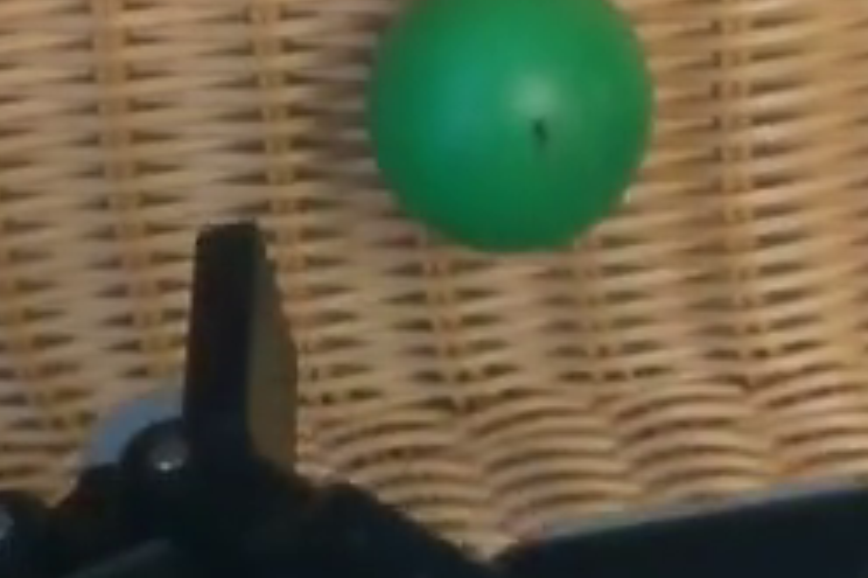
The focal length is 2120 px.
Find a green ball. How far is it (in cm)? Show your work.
Position in the image: (505, 71)
Edges: (369, 103), (649, 103)
Size in pixels = 649 − 369 = 280 px
Real size ≈ 4.3 cm
Distance from the camera = focal length × real size ÷ size in pixels = 2120 × 4.3 ÷ 280 = 32.6 cm
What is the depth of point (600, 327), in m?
0.369
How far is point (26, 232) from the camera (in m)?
0.360
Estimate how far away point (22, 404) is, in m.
0.375
